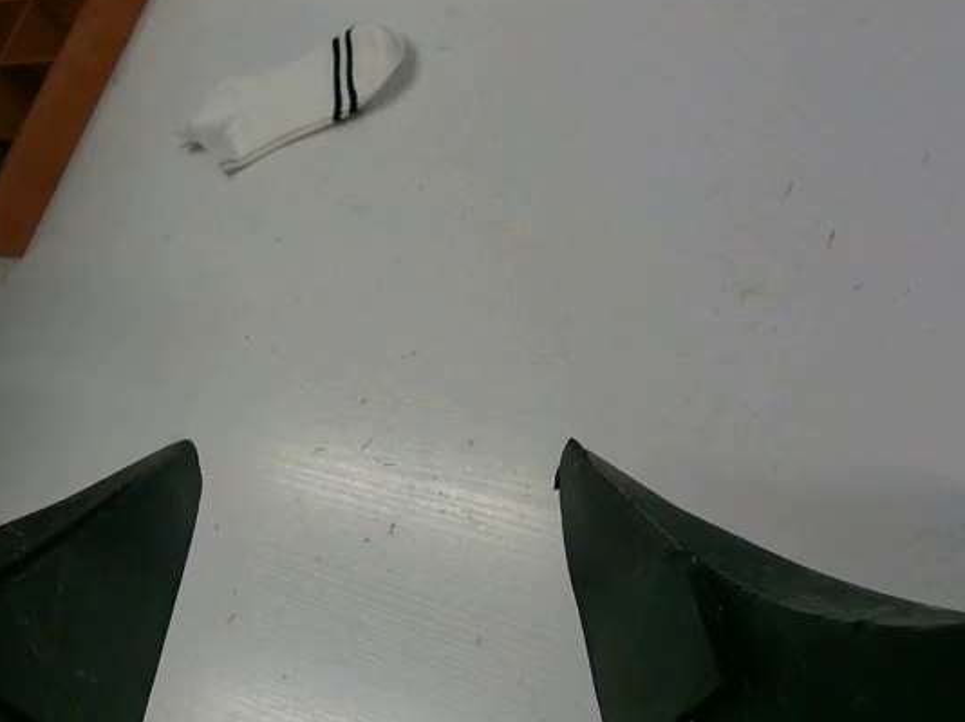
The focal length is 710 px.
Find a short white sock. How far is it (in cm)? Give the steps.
Location: (252, 116)
Edges: (191, 145), (404, 43)
Size in pixels = √((404 - 191)² + (145 - 43)²) = 236 px
Real size ≈ 18.6 cm
Distance = focal length × real size / size in pixels = 710 × 18.6 / 236 = 56.0 cm
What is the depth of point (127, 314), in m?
0.53
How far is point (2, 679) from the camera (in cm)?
7.8
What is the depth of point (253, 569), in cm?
40.9
